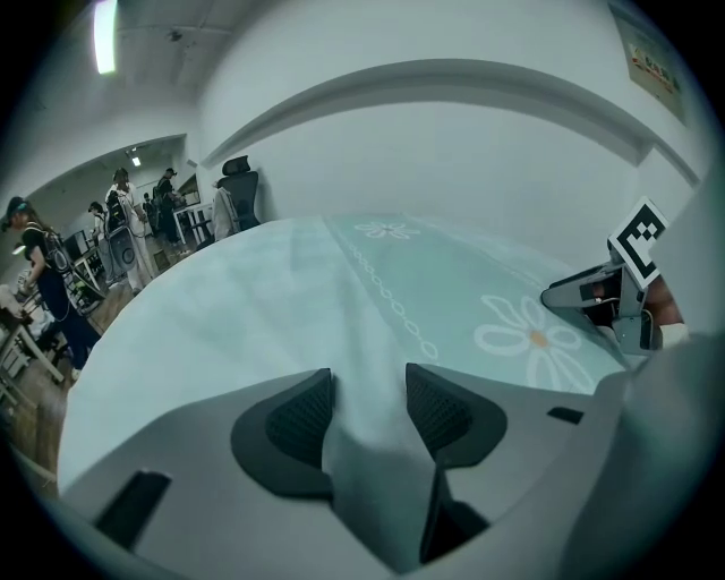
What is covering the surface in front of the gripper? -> A pale teal cloth with a floral pattern.
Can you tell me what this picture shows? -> A gripper's open jaws reach over a surface covered in pale teal floral cloth, with another gripper at the right and people standing in the room beyond.
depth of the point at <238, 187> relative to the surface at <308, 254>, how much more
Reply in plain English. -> Approximately 40.0in.
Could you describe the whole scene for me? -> A wide, round fisheye view looks past a gripper's grey body and black ridged jaws onto a pale teal cloth decorated with white flowers. Another gripper carrying a black-and-white square marker comes in from the right. Behind are plain white walls, a dark high-backed chair, and several people standing among desks on the left, some of them wearing caps and backpacks.
